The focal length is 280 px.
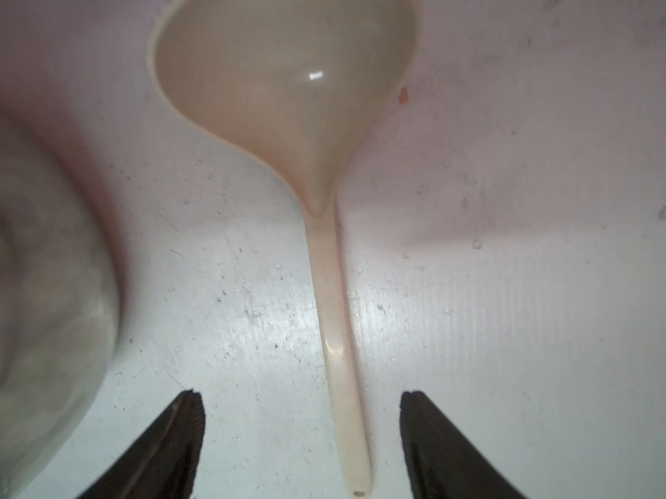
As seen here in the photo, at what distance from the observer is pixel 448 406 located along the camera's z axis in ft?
0.583

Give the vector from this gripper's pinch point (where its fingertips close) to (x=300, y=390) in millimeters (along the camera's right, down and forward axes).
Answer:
(-13, 36, 88)

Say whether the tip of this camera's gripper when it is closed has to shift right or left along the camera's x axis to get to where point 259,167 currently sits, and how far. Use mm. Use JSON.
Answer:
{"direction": "left", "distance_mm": 31}

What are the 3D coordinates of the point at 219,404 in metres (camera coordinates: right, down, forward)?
(-0.080, 0.102, 0.191)

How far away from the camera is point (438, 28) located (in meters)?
0.128

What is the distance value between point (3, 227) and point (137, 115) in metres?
0.078

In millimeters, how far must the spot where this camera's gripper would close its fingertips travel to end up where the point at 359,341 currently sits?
79

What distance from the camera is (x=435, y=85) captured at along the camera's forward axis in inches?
5.26

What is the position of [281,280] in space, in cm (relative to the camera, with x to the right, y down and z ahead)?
(-3.2, 1.7, 16.3)

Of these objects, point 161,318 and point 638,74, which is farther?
point 161,318

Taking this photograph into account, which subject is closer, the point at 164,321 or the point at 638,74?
the point at 638,74

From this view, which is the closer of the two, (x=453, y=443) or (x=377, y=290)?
(x=453, y=443)

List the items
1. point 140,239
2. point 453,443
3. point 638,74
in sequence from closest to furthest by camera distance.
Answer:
point 453,443
point 638,74
point 140,239

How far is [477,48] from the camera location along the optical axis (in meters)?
0.129

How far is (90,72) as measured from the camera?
0.136 meters

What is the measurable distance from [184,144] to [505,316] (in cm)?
19.3

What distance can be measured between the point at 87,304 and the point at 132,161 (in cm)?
7.5

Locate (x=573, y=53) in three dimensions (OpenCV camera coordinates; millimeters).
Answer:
(100, -77, 128)

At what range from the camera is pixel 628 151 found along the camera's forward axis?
0.447ft

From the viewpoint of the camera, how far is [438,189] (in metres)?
0.145

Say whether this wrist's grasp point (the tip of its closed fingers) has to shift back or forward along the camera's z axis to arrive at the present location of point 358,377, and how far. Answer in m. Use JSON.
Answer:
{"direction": "forward", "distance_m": 0.082}

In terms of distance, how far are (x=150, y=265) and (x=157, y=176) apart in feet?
0.172

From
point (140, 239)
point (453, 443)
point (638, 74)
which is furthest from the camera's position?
point (140, 239)

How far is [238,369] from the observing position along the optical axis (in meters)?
0.182

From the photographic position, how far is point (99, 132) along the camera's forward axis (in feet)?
0.470

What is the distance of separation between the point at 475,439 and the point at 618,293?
0.108m

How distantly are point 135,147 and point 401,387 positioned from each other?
20.2 centimetres
